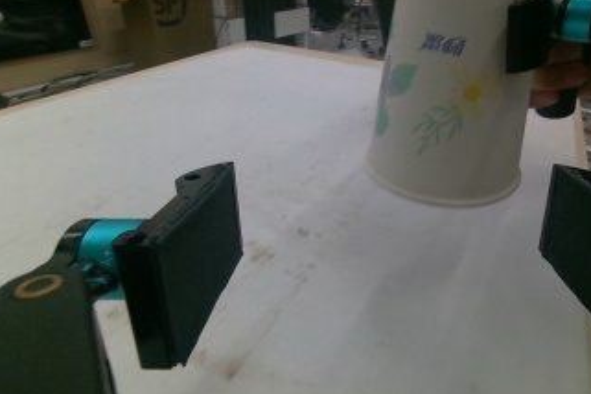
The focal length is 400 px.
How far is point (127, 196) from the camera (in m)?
0.28
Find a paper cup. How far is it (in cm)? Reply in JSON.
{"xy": [442, 157], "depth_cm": 15.0}
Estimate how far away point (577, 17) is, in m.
0.12
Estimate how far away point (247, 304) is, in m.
0.20
